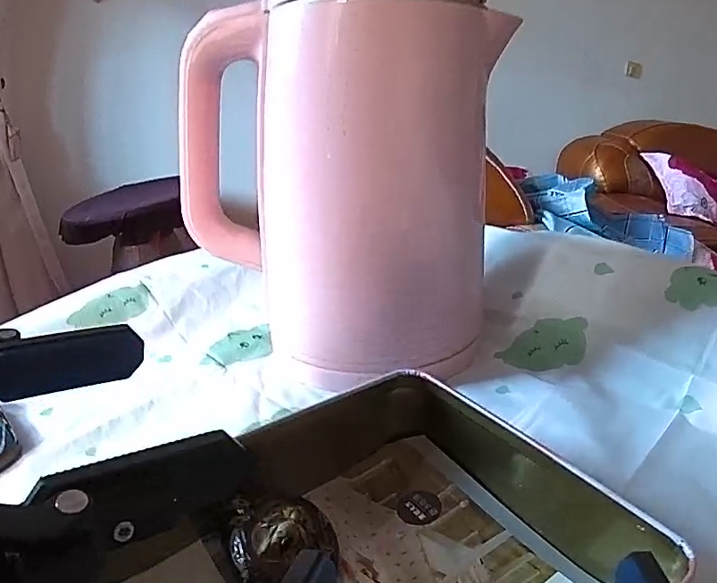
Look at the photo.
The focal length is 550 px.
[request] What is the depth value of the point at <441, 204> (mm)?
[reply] Looks like 283 mm.
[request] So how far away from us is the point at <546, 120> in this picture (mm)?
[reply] Looks like 2508 mm.
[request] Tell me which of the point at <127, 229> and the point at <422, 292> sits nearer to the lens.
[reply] The closer one is the point at <422, 292>.
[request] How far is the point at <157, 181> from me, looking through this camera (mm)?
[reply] It's roughly 2162 mm from the lens.
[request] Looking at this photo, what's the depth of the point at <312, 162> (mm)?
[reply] I'd say 278 mm.
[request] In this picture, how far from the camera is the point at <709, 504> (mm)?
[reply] Close to 200 mm.
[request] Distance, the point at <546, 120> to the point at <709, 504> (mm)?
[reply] It's about 2602 mm.
